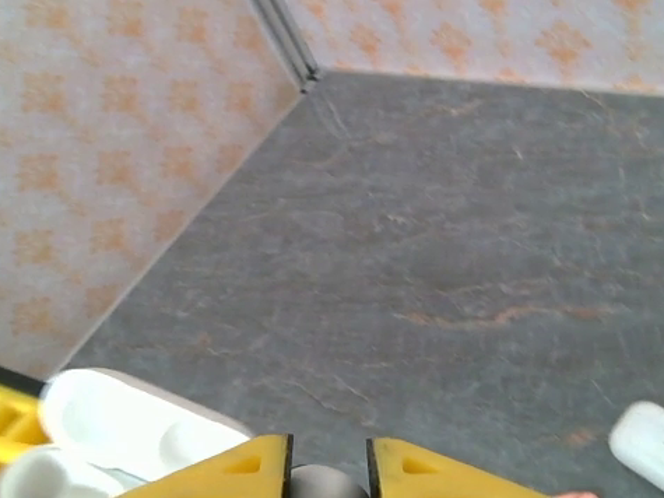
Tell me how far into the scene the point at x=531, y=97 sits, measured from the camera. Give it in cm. 60.4 centimetres.
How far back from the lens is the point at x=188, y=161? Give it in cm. 81.1 centimetres.
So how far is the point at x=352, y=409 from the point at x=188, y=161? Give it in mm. 498 millimetres.
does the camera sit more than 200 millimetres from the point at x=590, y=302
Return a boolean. True
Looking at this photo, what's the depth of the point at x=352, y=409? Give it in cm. 45.8 centimetres.
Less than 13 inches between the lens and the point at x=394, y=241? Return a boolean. False
